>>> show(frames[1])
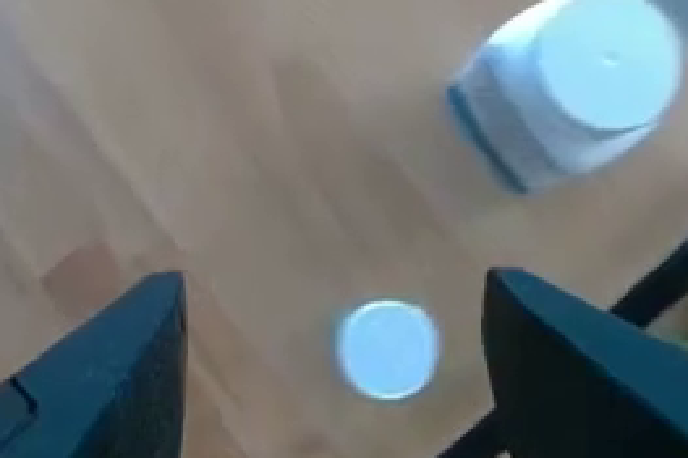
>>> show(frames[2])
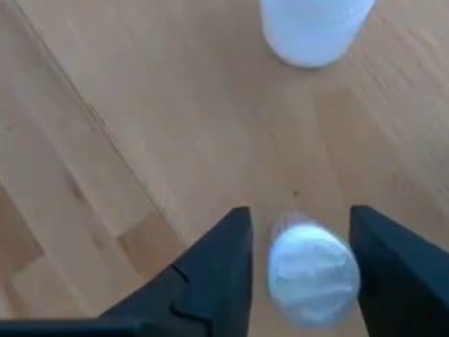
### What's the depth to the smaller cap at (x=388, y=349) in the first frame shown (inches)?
Around 9.1 inches.

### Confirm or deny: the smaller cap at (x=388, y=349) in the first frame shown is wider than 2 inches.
No.

